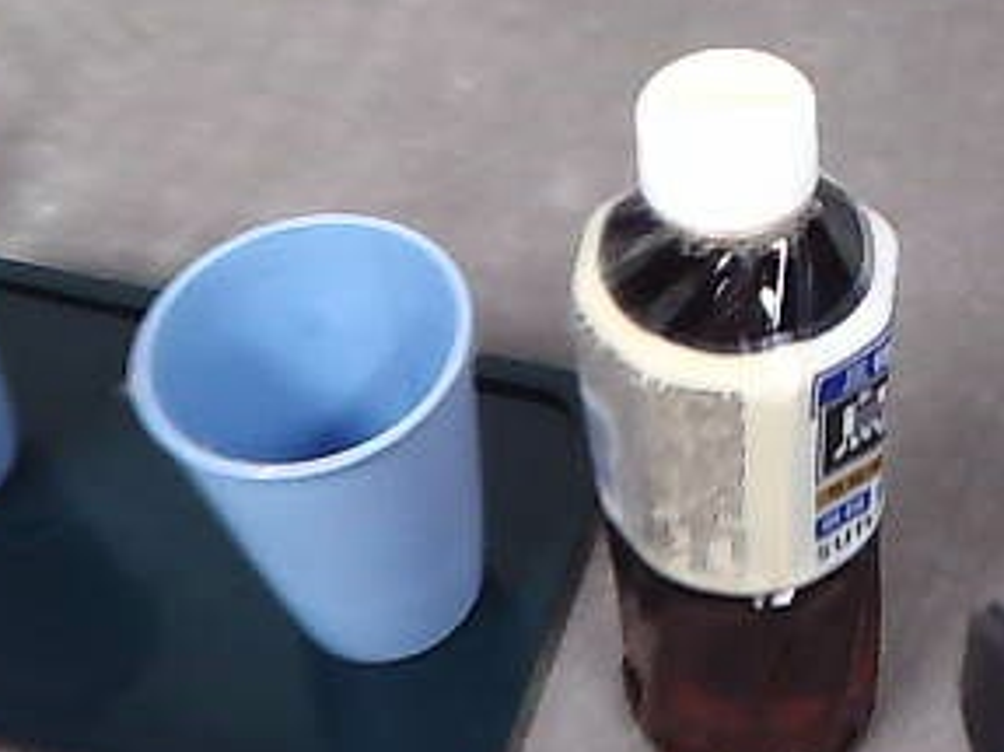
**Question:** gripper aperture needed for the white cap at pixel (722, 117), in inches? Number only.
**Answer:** 1.2

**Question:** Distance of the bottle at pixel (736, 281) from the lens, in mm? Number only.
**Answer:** 278

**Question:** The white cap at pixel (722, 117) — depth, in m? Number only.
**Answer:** 0.265

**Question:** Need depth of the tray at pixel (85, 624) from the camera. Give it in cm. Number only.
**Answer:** 45.5

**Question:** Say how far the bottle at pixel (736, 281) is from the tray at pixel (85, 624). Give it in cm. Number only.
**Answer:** 25.4

